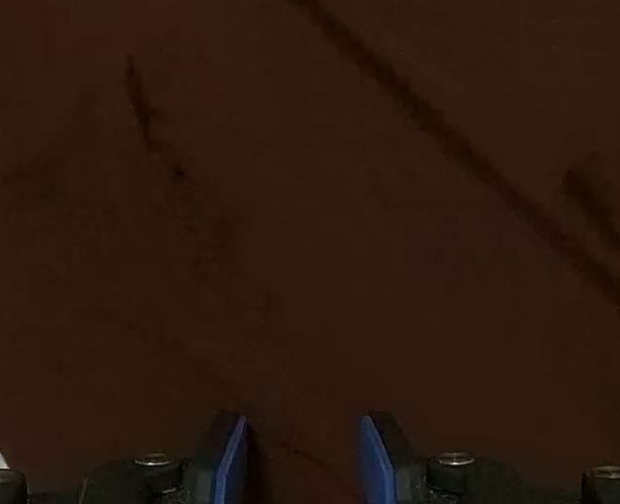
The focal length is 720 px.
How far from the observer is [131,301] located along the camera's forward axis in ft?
0.591

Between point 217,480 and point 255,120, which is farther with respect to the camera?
point 255,120

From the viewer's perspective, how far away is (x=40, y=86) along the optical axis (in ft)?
0.685

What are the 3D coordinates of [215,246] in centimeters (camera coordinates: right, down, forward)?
(-2.5, -0.1, 19.0)

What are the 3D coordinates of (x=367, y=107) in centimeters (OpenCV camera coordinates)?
(1.8, -4.4, 21.6)

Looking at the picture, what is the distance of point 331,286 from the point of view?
0.188 meters

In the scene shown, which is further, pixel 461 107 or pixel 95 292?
pixel 461 107

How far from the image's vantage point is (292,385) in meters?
0.175

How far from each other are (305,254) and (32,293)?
0.073m

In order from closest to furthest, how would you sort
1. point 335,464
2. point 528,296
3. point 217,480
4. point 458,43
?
point 217,480
point 335,464
point 528,296
point 458,43

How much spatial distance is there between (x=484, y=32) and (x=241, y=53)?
0.081m

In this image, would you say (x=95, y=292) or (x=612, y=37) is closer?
(x=95, y=292)

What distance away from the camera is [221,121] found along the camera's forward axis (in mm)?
208

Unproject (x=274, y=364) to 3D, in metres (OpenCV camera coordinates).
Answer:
(-0.009, 0.028, 0.177)

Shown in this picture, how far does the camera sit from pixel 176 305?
18.1 centimetres

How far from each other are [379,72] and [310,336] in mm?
90

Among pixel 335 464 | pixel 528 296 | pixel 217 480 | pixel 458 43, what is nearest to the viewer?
pixel 217 480

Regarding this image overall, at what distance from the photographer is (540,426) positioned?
6.93 inches

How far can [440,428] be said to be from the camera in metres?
0.173

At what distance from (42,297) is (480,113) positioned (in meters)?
0.138

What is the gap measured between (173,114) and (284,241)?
0.053 m

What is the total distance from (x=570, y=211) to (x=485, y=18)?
0.075m

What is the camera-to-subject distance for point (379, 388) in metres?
0.177
